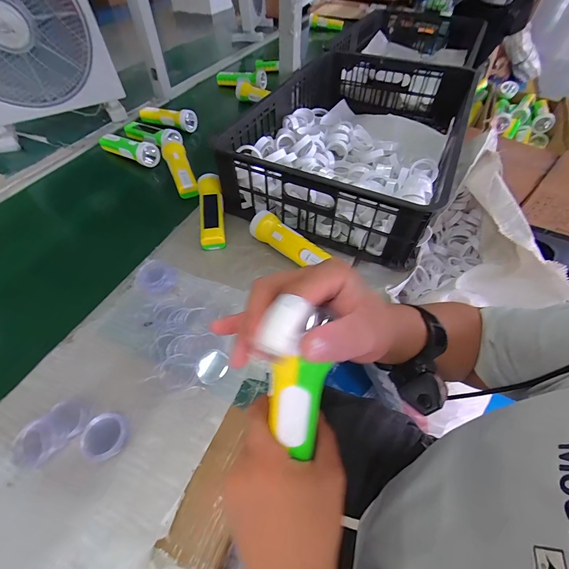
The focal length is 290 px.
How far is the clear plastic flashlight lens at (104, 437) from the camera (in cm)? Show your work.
Opposite edges: (104, 413), (104, 460)
True size ≈ 5.4 cm
Size in the image = 460 - 413 = 47 px
Distance = focal length * true size / size in the image = 290 * 5.4 / 47 = 33.3 cm
